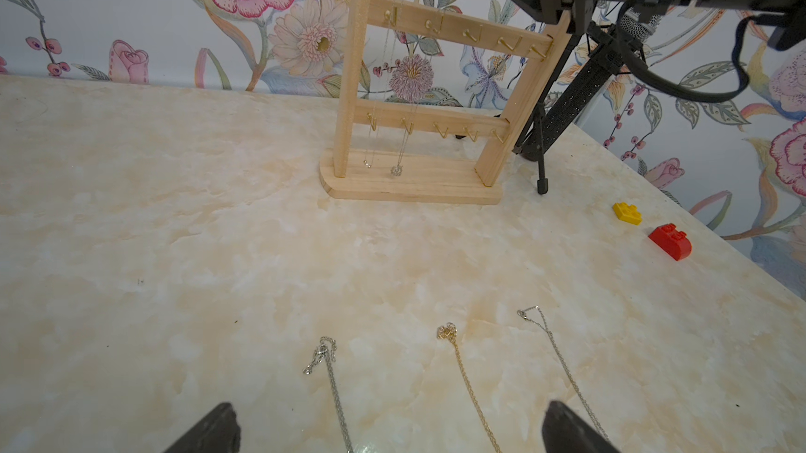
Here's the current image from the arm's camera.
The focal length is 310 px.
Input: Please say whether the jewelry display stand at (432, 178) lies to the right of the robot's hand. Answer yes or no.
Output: yes
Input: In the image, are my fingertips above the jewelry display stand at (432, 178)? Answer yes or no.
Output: no
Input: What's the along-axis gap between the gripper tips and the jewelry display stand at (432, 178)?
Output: 349 millimeters
